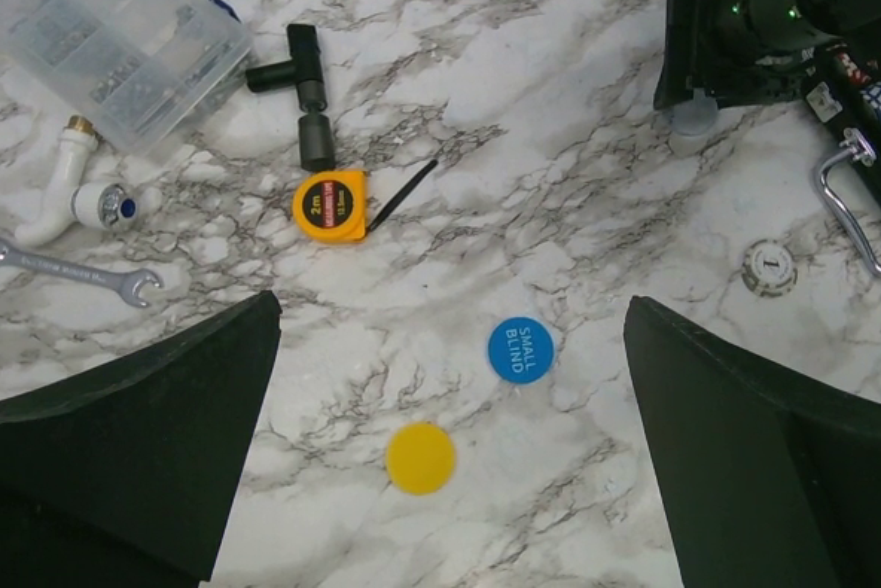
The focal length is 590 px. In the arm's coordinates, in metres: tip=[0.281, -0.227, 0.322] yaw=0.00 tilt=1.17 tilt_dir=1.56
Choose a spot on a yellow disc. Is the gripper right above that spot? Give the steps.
Yellow disc: at (421, 457)
Spot straight below the gripper: (453, 379)
Offset right in the image ~ -0.023 m
Offset up in the image ~ -0.057 m
Image right, in the arm's axes = (cos(yaw), sin(yaw)) = (cos(0.00), sin(0.00)) = (1.000, 0.000)
Image up, in the arm's axes = (-sin(yaw), cos(yaw)) = (0.000, 1.000)
Move = offset right * image right + offset up * image up = -0.023 * (1.000, 0.000) + (-0.057) * (0.000, 1.000) = (-0.023, -0.057) m
Goal = tip + move = (0.281, -0.227) + (-0.023, -0.057) = (0.258, -0.284) m
Length of the move = sqrt((-0.023)**2 + (-0.057)**2) = 0.061 m
Lined up (within 0.02 m)? 0.061 >= 0.02, so no
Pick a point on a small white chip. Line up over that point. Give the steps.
Small white chip: at (768, 267)
Spot straight below the gripper: (453, 379)
Offset right in the image ~ 0.248 m
Offset up in the image ~ 0.084 m
Image right, in the arm's axes = (cos(yaw), sin(yaw)) = (cos(0.00), sin(0.00)) = (1.000, 0.000)
Image up, in the arm's axes = (-sin(yaw), cos(yaw)) = (0.000, 1.000)
Move = offset right * image right + offset up * image up = 0.248 * (1.000, 0.000) + 0.084 * (0.000, 1.000) = (0.248, 0.084) m
Goal = tip + move = (0.281, -0.227) + (0.248, 0.084) = (0.529, -0.143) m
Length of the move = sqrt(0.248**2 + 0.084**2) = 0.262 m
Lined up before the move (within 0.02 m)? 0.262 >= 0.02, so no
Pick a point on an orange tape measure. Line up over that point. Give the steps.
Orange tape measure: at (331, 204)
Spot straight below the gripper: (453, 379)
Offset right in the image ~ -0.096 m
Offset up in the image ~ 0.130 m
Image right, in the arm's axes = (cos(yaw), sin(yaw)) = (cos(0.00), sin(0.00)) = (1.000, 0.000)
Image up, in the arm's axes = (-sin(yaw), cos(yaw)) = (0.000, 1.000)
Move = offset right * image right + offset up * image up = -0.096 * (1.000, 0.000) + 0.130 * (0.000, 1.000) = (-0.096, 0.130) m
Goal = tip + move = (0.281, -0.227) + (-0.096, 0.130) = (0.185, -0.097) m
Length of the move = sqrt((-0.096)**2 + 0.130**2) = 0.162 m
Lined up before the move (within 0.02 m)? 0.162 >= 0.02, so no
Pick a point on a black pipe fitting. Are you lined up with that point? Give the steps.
Black pipe fitting: at (304, 90)
Spot straight below the gripper: (453, 379)
Offset right in the image ~ -0.124 m
Offset up in the image ~ 0.228 m
Image right, in the arm's axes = (cos(yaw), sin(yaw)) = (cos(0.00), sin(0.00)) = (1.000, 0.000)
Image up, in the arm's axes = (-sin(yaw), cos(yaw)) = (0.000, 1.000)
Move = offset right * image right + offset up * image up = -0.124 * (1.000, 0.000) + 0.228 * (0.000, 1.000) = (-0.124, 0.228) m
Goal = tip + move = (0.281, -0.227) + (-0.124, 0.228) = (0.157, 0.001) m
Length of the move = sqrt((-0.124)**2 + 0.228**2) = 0.260 m
Lined up (within 0.02 m)? 0.260 >= 0.02, so no
